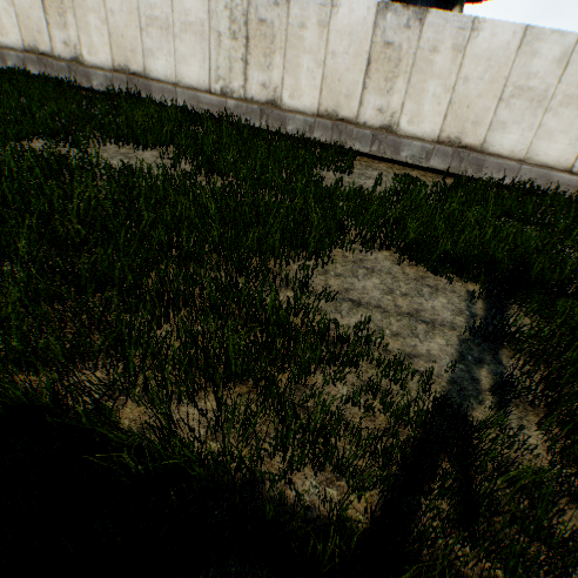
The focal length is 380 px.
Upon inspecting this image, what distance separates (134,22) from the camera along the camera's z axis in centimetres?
1250

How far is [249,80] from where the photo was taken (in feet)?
39.4

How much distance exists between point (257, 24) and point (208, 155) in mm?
5441

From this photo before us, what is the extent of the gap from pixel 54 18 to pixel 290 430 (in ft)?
53.9

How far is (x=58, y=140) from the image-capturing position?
8726 mm

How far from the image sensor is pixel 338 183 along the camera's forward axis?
8.83 meters

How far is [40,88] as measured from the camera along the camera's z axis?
12598 mm

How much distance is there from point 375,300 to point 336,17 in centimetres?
912

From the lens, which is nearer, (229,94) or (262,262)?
(262,262)

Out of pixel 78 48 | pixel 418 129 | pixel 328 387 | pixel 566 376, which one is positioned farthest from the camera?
pixel 78 48

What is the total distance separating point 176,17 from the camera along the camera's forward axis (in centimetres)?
1193

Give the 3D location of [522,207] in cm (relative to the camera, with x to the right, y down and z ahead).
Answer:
(564, -196, 879)

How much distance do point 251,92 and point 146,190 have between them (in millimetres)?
7450

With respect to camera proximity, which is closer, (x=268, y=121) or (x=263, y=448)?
(x=263, y=448)

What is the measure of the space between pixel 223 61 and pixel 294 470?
41.3 ft

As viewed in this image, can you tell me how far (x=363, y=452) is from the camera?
293 centimetres

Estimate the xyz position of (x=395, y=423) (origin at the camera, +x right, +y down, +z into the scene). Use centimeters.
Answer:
(92, 116, 313)

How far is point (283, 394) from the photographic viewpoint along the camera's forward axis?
3352mm

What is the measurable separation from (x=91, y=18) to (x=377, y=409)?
15.4 m

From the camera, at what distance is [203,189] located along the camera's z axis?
6.72 metres

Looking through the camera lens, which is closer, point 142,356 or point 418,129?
point 142,356

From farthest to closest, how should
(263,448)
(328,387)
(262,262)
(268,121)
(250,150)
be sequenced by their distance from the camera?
(268,121), (250,150), (262,262), (328,387), (263,448)

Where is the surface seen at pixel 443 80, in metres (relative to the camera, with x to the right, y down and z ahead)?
(4.18, -5.58, 10.09)
